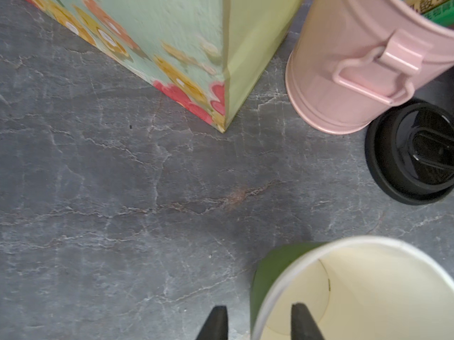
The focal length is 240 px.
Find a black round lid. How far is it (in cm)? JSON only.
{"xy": [419, 151], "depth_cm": 20.4}
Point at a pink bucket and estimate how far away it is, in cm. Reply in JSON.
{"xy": [371, 51], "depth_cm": 11.9}
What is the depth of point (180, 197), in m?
0.19
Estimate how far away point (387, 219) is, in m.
0.21
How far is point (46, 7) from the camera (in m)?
0.18
